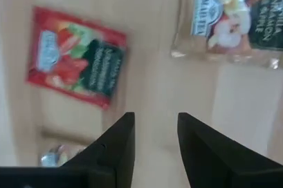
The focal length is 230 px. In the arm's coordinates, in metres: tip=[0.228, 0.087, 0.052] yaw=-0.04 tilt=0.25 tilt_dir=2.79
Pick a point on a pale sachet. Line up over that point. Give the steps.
Pale sachet: pixel (244, 12)
Where the gripper would land: (169, 83)
Offset right in the picture ≈ 0.045 m
Offset up in the picture ≈ 0.051 m
Picture right, in the arm's axes = (cos(yaw), sin(yaw)) = (cos(-0.04), sin(-0.04)) = (0.999, -0.040)
Picture up, in the arm's axes = (-sin(yaw), cos(yaw)) = (0.040, 0.999)
Move = offset right × picture right + offset up × picture up = 0.045 × (0.999, -0.040) + 0.051 × (0.040, 0.999) = (0.047, 0.049) m
Target = tip + move = (0.228, 0.087) + (0.047, 0.049) = (0.275, 0.136) m
Distance to move = √(0.047² + 0.049²) = 0.068 m
Already lined up (within 0.02 m)? 0.068 ≥ 0.02, so no
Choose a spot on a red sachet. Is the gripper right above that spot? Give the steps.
Red sachet: pixel (77, 65)
Where the gripper would land: (169, 83)
Offset right in the picture ≈ -0.072 m
Offset up in the picture ≈ 0.012 m
Picture right, in the arm's axes = (cos(yaw), sin(yaw)) = (cos(-0.04), sin(-0.04)) = (0.999, -0.040)
Picture up, in the arm's axes = (-sin(yaw), cos(yaw)) = (0.040, 0.999)
Move = offset right × picture right + offset up × picture up = -0.072 × (0.999, -0.040) + 0.012 × (0.040, 0.999) = (-0.071, 0.015) m
Target = tip + move = (0.228, 0.087) + (-0.071, 0.015) = (0.157, 0.102) m
Distance to move = √((-0.071)² + 0.015²) = 0.073 m
Lined up (within 0.02 m)? 0.073 ≥ 0.02, so no
